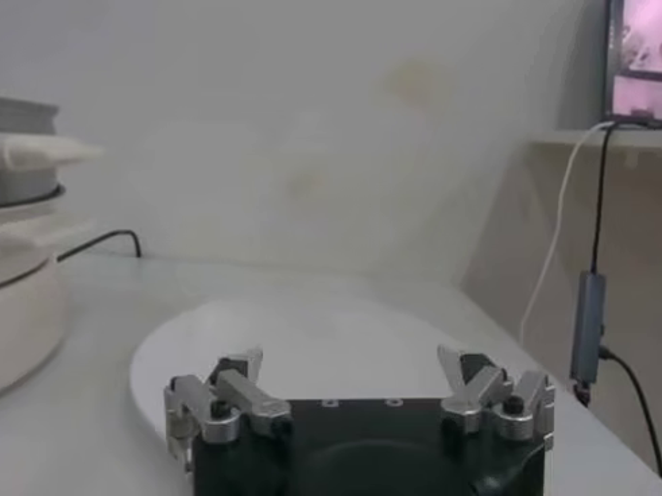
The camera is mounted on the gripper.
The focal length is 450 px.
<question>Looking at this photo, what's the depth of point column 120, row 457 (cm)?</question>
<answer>29.4cm</answer>
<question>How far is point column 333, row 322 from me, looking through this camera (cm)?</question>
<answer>52.6cm</answer>
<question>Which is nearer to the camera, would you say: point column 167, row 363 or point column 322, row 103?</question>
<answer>Point column 167, row 363</answer>
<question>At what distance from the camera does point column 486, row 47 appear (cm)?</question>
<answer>71.3cm</answer>
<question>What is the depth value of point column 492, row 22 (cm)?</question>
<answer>70.6cm</answer>
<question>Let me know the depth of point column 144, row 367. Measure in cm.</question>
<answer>35.5cm</answer>
